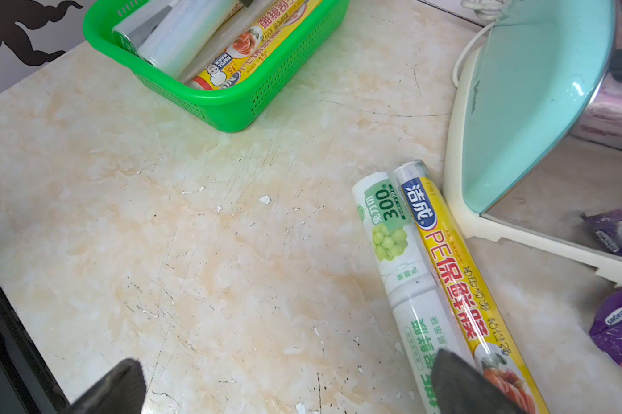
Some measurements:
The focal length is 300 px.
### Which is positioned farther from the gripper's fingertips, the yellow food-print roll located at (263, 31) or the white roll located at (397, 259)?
The yellow food-print roll.

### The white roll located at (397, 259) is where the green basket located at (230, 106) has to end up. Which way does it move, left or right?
Right.

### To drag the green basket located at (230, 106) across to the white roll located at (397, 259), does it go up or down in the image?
Down.

